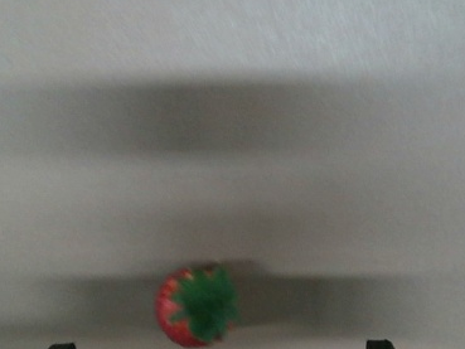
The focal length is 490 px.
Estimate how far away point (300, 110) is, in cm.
18.6
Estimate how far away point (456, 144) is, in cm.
18.5
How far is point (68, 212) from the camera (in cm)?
20.0
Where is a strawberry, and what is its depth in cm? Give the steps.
Location: (194, 305)
Endpoints: (155, 308), (236, 305)
Span in pixels = √((236 − 155)² + (308 − 305)²) = 81 px
Physical span ≈ 3.2 cm
Depth = focal length × physical span / span in pixels = 490 × 3.2 / 81 = 19.4 cm
